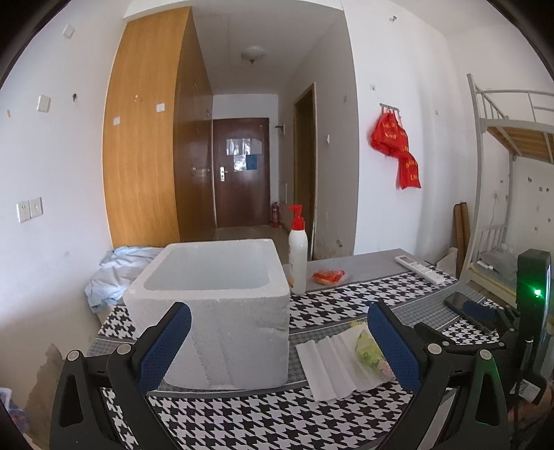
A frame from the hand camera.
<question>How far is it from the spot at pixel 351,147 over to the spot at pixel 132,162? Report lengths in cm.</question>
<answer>157.8cm.</answer>
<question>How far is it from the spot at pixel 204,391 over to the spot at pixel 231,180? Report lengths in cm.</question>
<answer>377.9cm.</answer>
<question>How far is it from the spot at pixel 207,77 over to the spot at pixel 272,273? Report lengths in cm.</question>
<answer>322.5cm.</answer>
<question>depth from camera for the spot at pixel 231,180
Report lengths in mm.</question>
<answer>3693mm.</answer>
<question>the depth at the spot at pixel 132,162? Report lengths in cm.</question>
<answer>113.6cm.</answer>
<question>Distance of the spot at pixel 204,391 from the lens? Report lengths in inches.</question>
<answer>9.0in.</answer>
